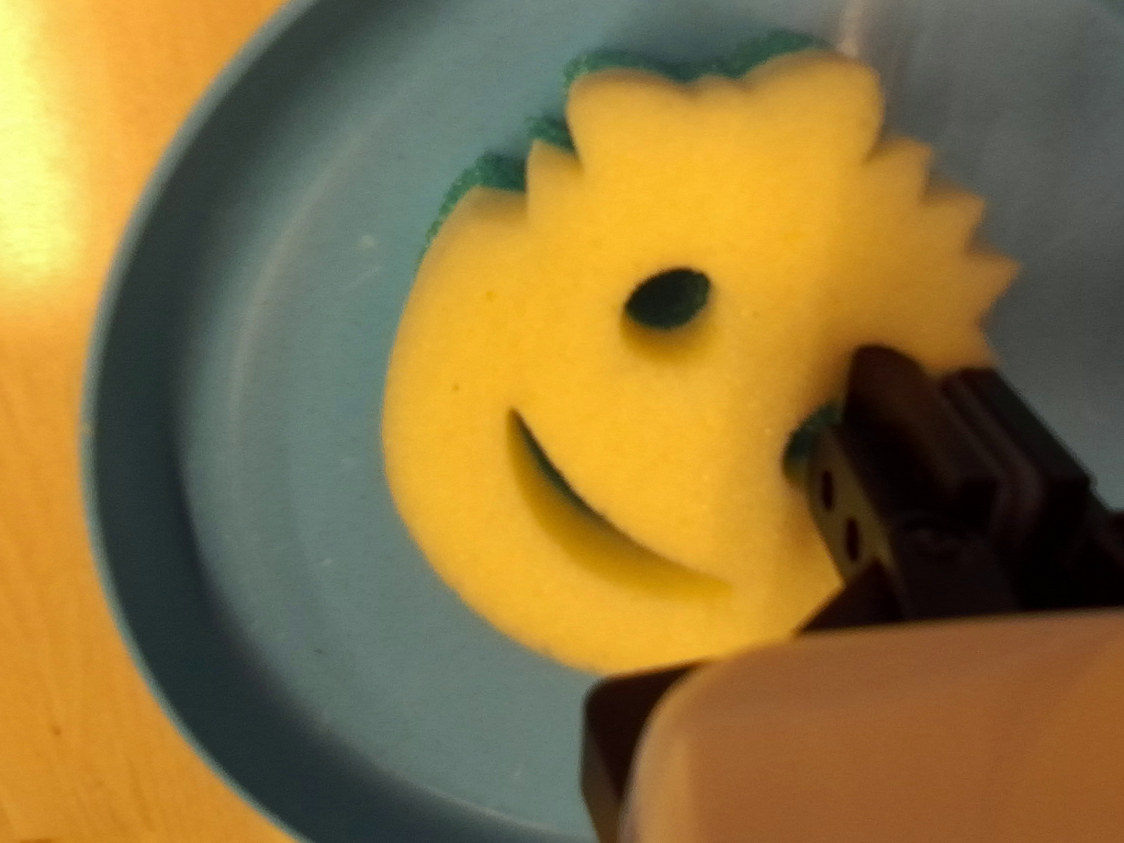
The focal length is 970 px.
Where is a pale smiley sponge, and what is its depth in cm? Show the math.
Position in the image: (782, 201)
Edges: (493, 624), (864, 66)
Size in pixels = sqrt((864 - 493)^2 + (624 - 66)^2) = 670 px
True size: about 10.3 cm
Depth = focal length * true size / size in pixels = 970 * 10.3 / 670 = 14.9 cm
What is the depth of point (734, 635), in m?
0.167
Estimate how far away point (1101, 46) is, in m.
0.163
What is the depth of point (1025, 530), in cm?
11.7
